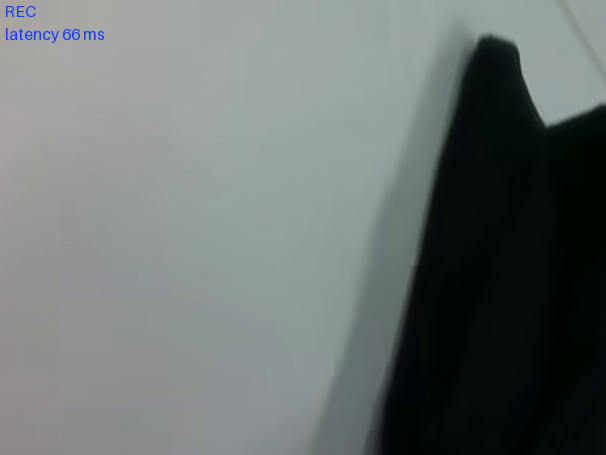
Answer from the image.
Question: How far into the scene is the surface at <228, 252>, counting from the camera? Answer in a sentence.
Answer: Looking through the camera, the surface at <228, 252> is about 19.7 cm away.

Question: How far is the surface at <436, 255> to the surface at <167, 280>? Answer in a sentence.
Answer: The segment joining the surface at <436, 255> and the surface at <167, 280> has a length of 8.7 cm.

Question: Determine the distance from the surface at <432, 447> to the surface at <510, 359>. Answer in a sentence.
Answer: The direct distance between the surface at <432, 447> and the surface at <510, 359> works out to 3.7 cm.

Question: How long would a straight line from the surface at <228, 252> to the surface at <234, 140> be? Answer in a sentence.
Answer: Taking depth into account, the surface at <228, 252> and the surface at <234, 140> are 2.4 cm apart.

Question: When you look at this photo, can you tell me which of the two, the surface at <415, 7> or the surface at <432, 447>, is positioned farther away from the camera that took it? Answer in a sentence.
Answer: Ranking the surface at <415, 7> and the surface at <432, 447> by depth, the farther comes out as the surface at <415, 7>.

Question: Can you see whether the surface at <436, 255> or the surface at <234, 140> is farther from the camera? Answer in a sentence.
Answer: Of the surface at <436, 255> and the surface at <234, 140>, the more remote from the camera is the surface at <436, 255>.

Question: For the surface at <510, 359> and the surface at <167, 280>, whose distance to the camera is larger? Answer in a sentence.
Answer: Of the surface at <510, 359> and the surface at <167, 280>, the more distant from the viewpoint is the surface at <510, 359>.

